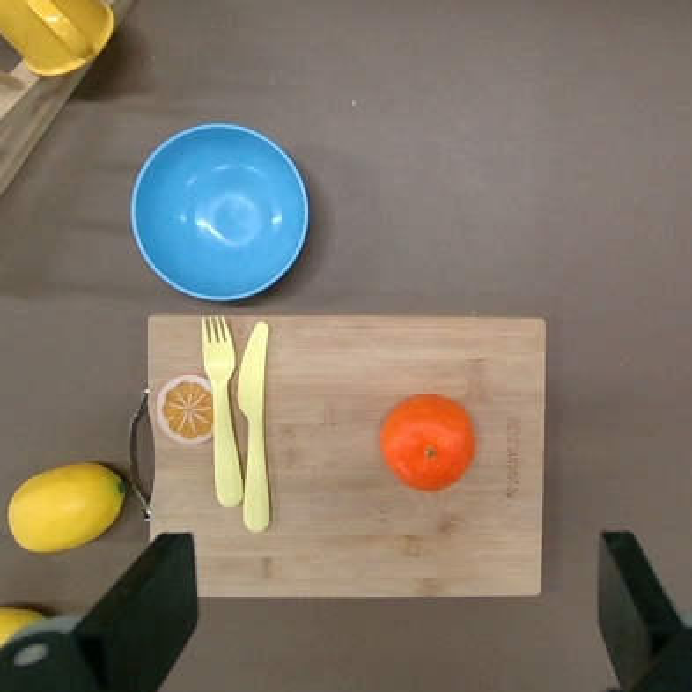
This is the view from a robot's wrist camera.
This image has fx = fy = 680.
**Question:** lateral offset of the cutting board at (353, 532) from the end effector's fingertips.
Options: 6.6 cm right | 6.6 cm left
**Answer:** 6.6 cm left

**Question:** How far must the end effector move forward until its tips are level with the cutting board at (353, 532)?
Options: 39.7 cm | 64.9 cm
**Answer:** 39.7 cm

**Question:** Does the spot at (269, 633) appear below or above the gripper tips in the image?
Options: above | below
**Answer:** below

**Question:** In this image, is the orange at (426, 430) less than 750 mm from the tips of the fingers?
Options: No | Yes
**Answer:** Yes

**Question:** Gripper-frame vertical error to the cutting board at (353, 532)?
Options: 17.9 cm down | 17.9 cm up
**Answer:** 17.9 cm down

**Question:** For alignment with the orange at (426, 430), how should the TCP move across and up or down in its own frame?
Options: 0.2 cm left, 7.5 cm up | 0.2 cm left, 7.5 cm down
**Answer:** 0.2 cm left, 7.5 cm down

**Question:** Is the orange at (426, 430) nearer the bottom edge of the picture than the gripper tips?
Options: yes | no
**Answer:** no

